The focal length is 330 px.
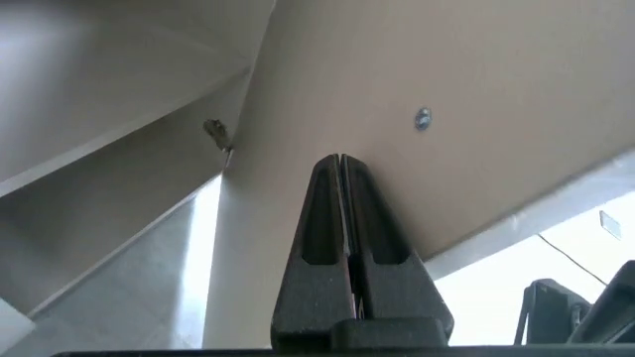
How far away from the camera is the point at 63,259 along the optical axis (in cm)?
49.9

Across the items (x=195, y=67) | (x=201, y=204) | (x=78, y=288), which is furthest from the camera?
(x=201, y=204)

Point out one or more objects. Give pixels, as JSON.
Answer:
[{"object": "small screw", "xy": [423, 118]}]

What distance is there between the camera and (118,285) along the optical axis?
605mm

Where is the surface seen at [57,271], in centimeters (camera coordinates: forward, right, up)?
(48.9, -39.6, -13.9)

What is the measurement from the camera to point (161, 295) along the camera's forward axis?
0.632 metres

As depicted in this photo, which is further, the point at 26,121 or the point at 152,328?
the point at 152,328

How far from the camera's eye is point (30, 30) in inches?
14.74

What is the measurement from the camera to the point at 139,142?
2.115ft

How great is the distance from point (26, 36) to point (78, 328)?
0.463 metres

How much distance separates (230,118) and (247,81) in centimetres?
9.1

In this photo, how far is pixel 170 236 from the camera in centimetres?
68.6

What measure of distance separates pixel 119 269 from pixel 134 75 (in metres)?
0.401

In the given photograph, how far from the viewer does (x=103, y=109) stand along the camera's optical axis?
35.5 centimetres

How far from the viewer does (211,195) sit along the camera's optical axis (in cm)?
77.4

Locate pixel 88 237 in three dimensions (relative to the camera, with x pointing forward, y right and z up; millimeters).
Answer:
(529, -375, -95)

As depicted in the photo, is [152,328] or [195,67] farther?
[152,328]

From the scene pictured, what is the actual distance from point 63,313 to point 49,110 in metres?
0.403
